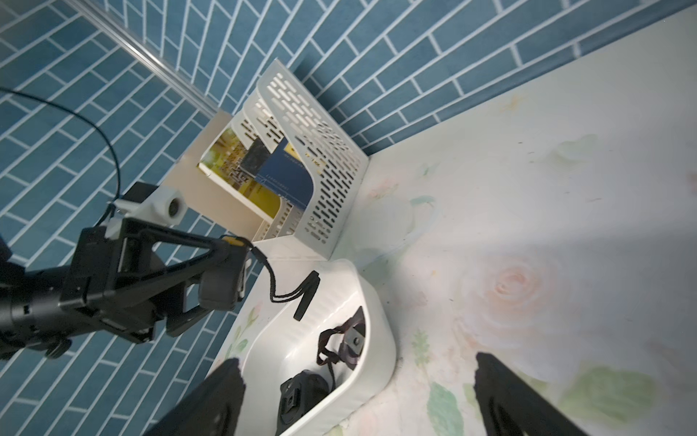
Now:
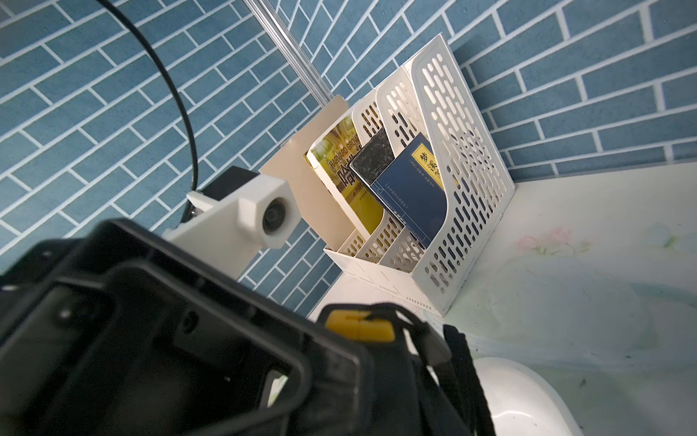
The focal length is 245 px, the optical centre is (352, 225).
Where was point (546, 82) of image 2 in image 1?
[360, 83]
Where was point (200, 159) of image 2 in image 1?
[97, 191]
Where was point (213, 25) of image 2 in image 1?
[78, 62]
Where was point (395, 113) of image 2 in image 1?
[264, 120]
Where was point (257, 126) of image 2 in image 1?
[151, 150]
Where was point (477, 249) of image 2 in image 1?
[346, 207]
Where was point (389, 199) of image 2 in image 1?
[272, 186]
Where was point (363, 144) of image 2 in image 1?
[247, 148]
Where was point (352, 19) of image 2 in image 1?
[215, 46]
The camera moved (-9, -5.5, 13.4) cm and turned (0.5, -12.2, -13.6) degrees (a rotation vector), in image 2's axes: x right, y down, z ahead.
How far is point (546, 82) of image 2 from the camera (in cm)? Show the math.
Same point in image 1: (360, 83)
Lens distortion: small, but non-square pixels can throw off triangulation
Estimated depth ≈ 34.2 cm
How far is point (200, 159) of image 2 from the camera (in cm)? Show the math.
Same point in image 1: (97, 191)
Lens distortion: small
Without the rotation = (97, 191) rotated by (-0.5, 12.2, 13.6) degrees = (199, 155)
Disparity in y = 155 − 159 = -4 px, too small to triangulate
Estimated depth ≈ 54.1 cm
